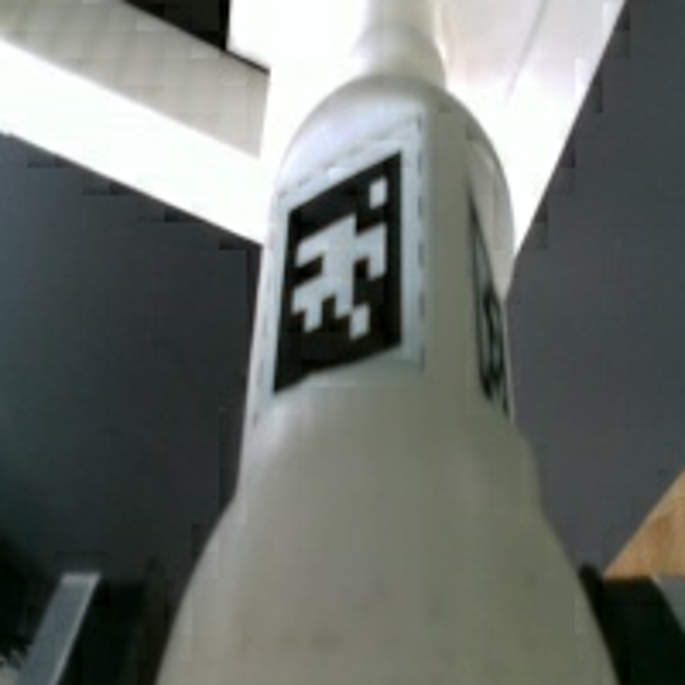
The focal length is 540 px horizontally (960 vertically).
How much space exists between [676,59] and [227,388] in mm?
205

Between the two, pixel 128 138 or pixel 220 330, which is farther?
pixel 220 330

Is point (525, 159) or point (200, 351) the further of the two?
point (200, 351)

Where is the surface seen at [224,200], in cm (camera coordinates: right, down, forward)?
(-4.0, -2.7, 18.3)

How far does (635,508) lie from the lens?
12.07 inches

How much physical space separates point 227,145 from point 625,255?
0.547 ft

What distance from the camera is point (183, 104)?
0.175 meters

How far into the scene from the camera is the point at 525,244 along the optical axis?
228 millimetres

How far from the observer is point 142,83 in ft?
0.567

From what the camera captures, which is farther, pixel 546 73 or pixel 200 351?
pixel 200 351

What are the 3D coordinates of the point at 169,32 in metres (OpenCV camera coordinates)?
(-0.060, -0.061, 0.188)

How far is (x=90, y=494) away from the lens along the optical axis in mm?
314

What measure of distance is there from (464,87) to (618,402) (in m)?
0.155

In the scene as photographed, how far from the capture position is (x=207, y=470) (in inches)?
11.83

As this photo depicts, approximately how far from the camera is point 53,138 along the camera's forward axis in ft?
0.570

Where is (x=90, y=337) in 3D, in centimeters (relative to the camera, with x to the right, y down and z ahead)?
(-12.1, -0.1, 25.8)

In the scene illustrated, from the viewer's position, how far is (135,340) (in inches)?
10.16

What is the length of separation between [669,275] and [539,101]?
0.356 feet

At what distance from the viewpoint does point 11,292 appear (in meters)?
0.247

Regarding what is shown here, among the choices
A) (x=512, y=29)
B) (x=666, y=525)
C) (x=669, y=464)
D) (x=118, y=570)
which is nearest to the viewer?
(x=512, y=29)

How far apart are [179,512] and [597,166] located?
9.50 inches

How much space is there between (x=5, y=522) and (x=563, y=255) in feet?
1.065

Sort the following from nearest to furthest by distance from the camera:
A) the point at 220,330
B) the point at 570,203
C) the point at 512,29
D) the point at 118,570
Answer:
the point at 512,29 → the point at 570,203 → the point at 220,330 → the point at 118,570
